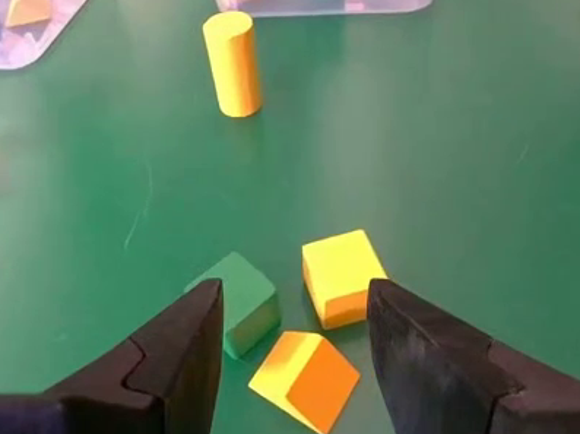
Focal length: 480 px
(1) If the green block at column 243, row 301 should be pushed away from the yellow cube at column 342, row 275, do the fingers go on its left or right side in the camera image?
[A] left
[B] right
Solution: B
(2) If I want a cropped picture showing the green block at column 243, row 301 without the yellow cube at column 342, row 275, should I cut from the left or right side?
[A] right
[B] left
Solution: A
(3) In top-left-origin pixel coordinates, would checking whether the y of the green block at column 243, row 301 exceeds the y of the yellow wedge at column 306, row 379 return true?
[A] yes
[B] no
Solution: B
